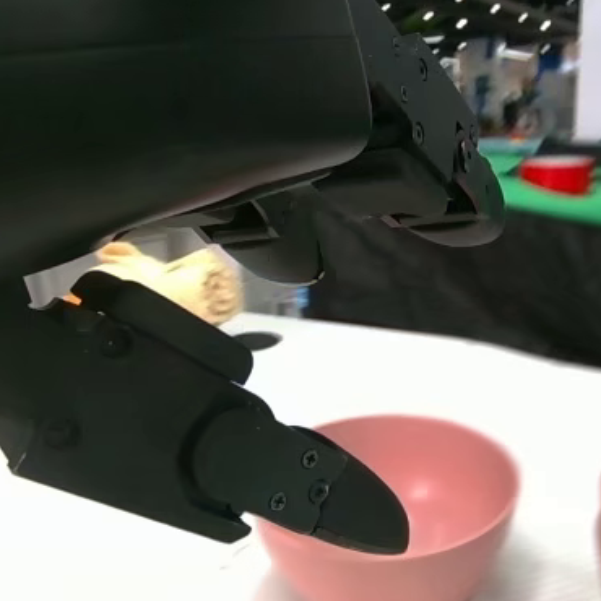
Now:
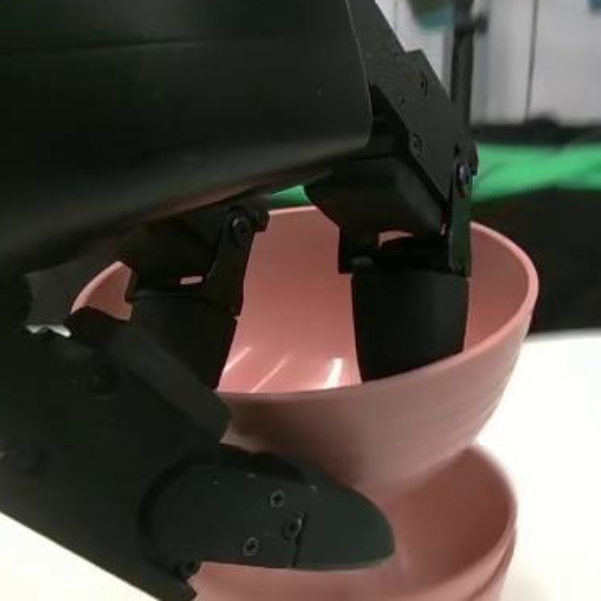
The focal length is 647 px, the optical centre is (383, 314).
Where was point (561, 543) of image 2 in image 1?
out of view
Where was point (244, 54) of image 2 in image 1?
on the gripper
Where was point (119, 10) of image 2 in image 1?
on the gripper
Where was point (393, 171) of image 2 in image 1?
on the gripper
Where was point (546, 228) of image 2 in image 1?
out of view
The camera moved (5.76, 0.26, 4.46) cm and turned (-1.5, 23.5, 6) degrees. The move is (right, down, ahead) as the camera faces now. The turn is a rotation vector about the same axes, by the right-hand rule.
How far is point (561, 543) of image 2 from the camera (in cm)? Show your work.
In image 1: out of view, so can't triangulate
Estimated depth ≈ 29.4 cm
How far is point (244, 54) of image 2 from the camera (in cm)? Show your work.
In image 1: it moves with the camera, so can't triangulate
Estimated depth ≈ 7.0 cm
